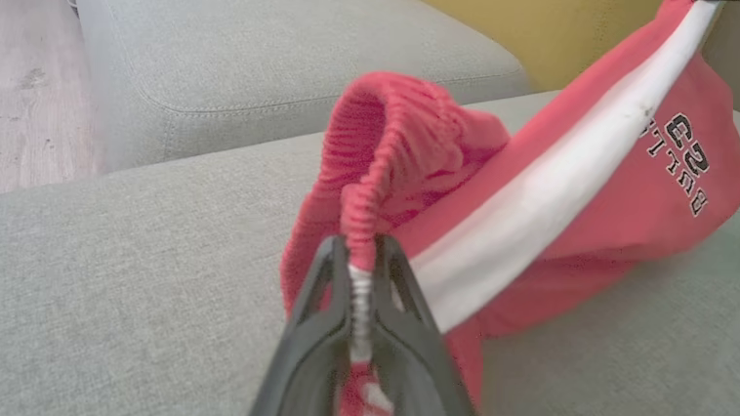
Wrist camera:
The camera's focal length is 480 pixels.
Quick one: depth of point (40, 82)?
1.209 m
Compute the depth of point (557, 324) in camera coordinates.
0.233 m
does point (100, 130) exceed 3 m in distance from the camera
no
Point (595, 355) is less than 0.28 m from camera, true?
yes
Check which of point (522, 353) and point (208, 50) is farther from the camera.
point (208, 50)
